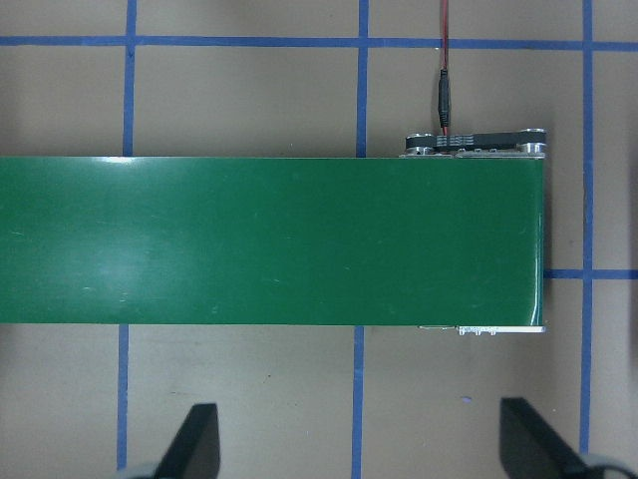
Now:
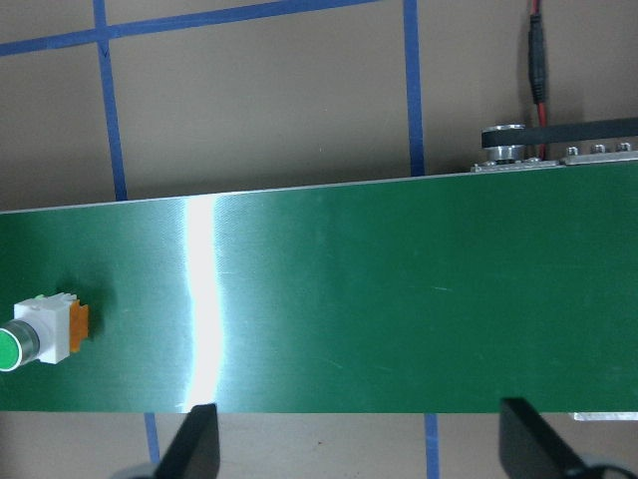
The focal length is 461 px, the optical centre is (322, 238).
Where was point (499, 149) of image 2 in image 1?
[417, 149]
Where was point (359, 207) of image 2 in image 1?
[322, 174]
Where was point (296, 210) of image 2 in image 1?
[277, 173]
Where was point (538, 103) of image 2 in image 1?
[443, 126]
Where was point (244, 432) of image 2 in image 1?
[207, 367]
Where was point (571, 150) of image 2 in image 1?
[461, 150]
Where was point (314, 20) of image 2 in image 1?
[295, 53]
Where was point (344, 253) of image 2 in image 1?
[308, 207]
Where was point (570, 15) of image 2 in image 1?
[465, 73]
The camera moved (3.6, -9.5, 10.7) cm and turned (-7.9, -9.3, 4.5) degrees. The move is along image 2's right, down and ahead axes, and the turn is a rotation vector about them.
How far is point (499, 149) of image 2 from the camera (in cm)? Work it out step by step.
In image 1: (417, 149)
Lens distortion: small
Corrected for the turn = (417, 149) rotated by (7.9, 9.3, -4.5) degrees = (493, 64)
Parallax in y = 64 - 149 = -85 px
Pixels from centre = 64 - 238 = -174 px
Depth = (focal length * move down - pixels from centre * move ahead) / parallax = (461 * (-9.5) - (-174) * 10.7) / (-85) = (-4379.5 - (-1861.8)) / (-85) = -2517.7 / (-85) = 29.6 cm
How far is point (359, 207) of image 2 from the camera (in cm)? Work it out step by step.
In image 1: (322, 174)
Lens distortion: small
Corrected for the turn = (322, 174) rotated by (7.9, 9.3, -4.5) degrees = (391, 103)
Parallax in y = 103 - 207 = -104 px
Pixels from centre = 103 - 238 = -135 px
Depth = (focal length * move down - pixels from centre * move ahead) / parallax = (461 * (-9.5) - (-135) * 10.7) / (-104) = (-4379.5 - (-1444.5)) / (-104) = -2935 / (-104) = 28.2 cm
